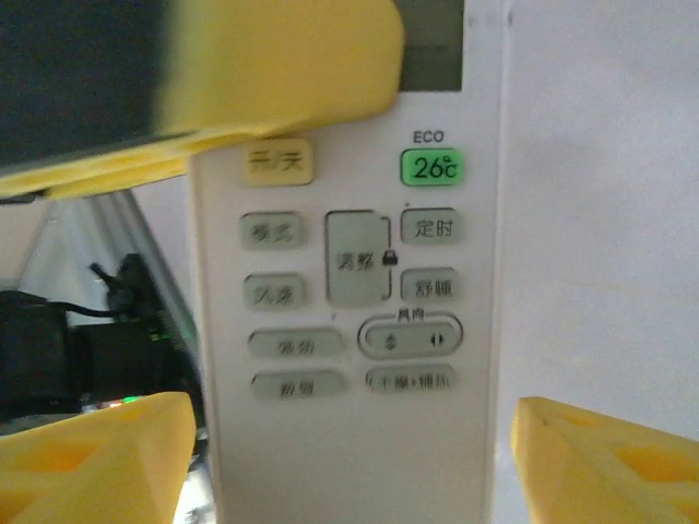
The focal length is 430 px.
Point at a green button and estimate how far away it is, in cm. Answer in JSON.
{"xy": [431, 166], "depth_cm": 6.8}
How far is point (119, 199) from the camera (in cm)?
43.9
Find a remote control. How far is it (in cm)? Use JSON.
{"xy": [350, 438], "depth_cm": 7.5}
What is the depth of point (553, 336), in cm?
18.4
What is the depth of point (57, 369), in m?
0.282
